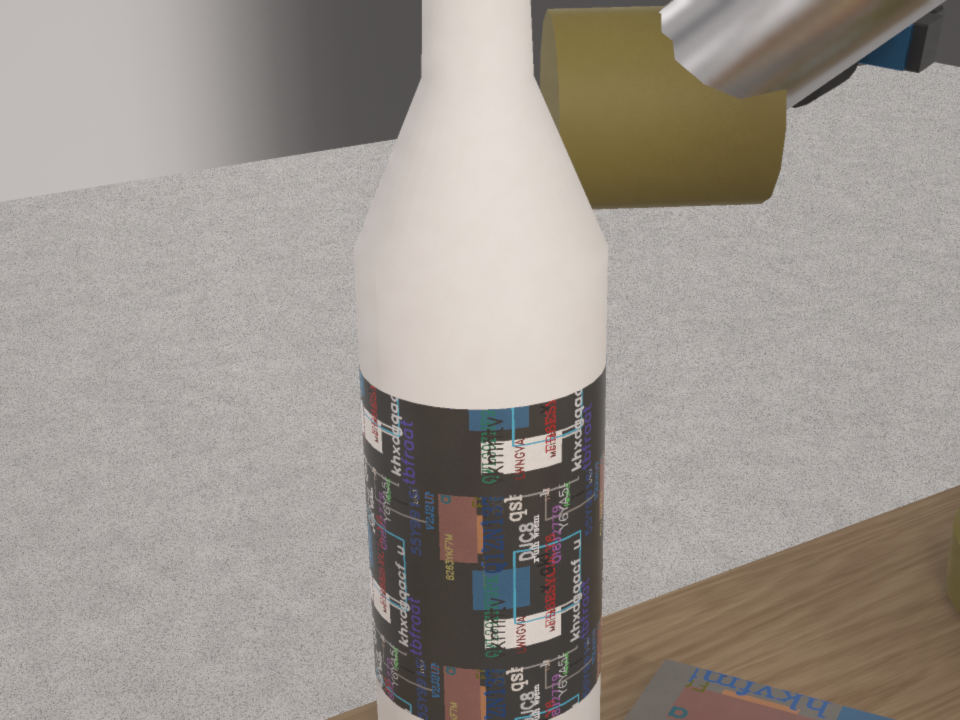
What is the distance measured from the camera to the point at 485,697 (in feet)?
1.458

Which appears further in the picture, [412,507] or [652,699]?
[652,699]

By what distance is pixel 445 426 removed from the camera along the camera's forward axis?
0.411 meters

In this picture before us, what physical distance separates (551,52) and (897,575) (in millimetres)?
262

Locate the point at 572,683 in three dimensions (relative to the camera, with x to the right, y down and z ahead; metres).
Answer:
(0.029, 0.103, 0.456)

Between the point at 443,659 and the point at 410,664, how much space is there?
1.4 centimetres

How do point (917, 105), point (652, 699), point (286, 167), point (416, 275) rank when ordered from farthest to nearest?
point (917, 105)
point (286, 167)
point (652, 699)
point (416, 275)

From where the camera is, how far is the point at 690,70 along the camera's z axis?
55.5cm

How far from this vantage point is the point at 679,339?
3257mm

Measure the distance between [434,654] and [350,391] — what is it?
2.585 meters

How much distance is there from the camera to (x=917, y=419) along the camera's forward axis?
9.311 feet

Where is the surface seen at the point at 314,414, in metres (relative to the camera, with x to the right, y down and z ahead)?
(-0.335, 0.110, 2.910)

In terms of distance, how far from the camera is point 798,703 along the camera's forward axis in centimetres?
50.8

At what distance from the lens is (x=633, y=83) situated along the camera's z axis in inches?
21.76

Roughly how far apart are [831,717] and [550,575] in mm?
134

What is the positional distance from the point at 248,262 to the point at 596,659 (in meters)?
3.441

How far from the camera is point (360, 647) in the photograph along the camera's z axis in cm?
213.1

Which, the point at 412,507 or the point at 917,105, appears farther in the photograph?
the point at 917,105

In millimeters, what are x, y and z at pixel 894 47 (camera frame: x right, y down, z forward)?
(213, -161, 739)

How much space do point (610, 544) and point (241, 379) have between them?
103.6 cm

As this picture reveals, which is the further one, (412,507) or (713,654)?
(713,654)

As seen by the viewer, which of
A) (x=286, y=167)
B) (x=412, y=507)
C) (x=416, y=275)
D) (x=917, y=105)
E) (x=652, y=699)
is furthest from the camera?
(x=917, y=105)

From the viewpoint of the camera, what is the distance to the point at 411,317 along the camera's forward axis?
40.3 cm
